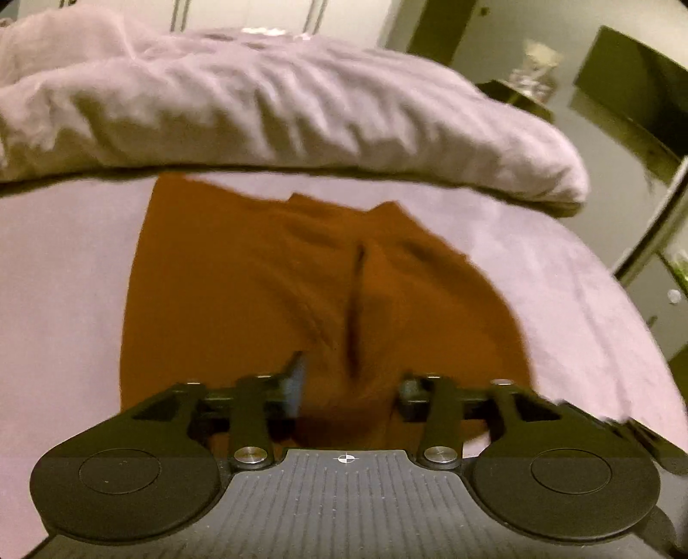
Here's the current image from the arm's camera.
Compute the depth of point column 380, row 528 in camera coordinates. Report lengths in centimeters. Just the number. 4.2
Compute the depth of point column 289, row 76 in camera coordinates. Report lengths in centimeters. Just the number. 34.2
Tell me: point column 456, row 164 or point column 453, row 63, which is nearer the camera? point column 456, row 164
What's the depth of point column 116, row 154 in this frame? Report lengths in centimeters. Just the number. 29.1
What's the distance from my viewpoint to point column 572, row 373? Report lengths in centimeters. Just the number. 26.5
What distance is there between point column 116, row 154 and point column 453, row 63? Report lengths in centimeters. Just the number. 334.5
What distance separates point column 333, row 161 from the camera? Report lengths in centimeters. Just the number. 39.7
